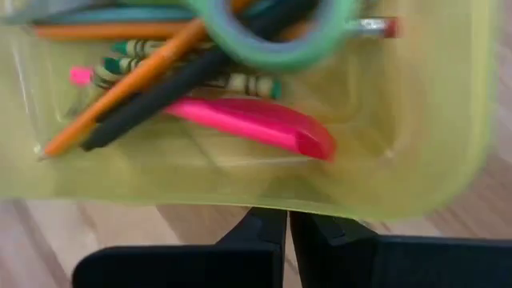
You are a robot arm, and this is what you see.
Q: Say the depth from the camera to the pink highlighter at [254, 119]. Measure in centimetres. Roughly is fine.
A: 10 centimetres.
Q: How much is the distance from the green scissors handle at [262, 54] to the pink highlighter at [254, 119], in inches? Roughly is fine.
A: 1 inch.
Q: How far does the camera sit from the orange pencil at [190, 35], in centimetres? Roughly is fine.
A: 10 centimetres.
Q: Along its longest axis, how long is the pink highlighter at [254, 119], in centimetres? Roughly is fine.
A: 7 centimetres.
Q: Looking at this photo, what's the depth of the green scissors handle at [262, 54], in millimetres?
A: 92 millimetres.
